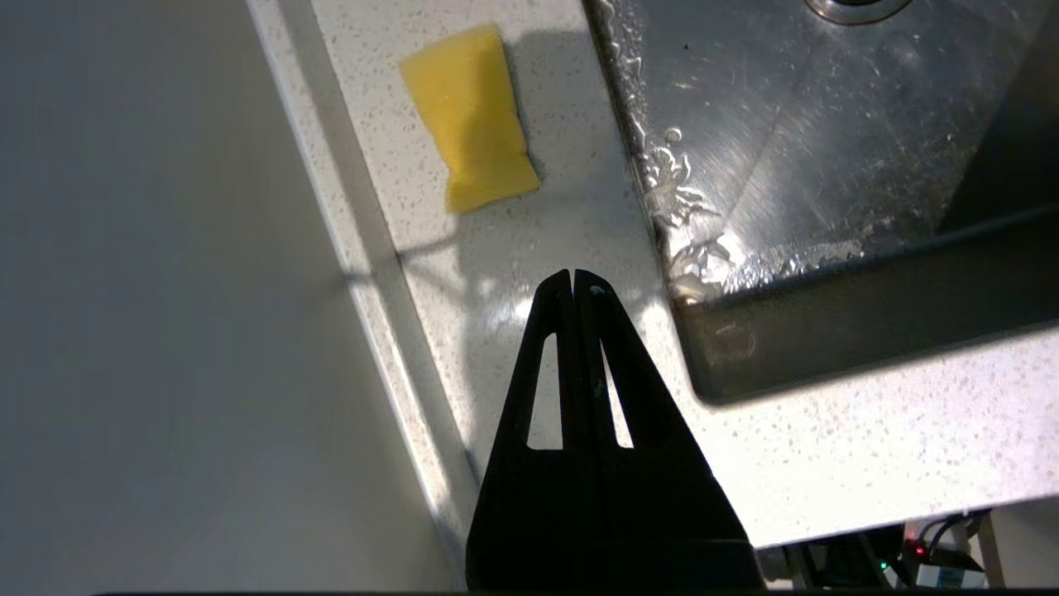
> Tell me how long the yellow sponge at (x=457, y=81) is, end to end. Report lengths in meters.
0.096
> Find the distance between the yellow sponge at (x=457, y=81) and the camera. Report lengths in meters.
0.306
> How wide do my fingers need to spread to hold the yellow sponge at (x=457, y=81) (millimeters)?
52
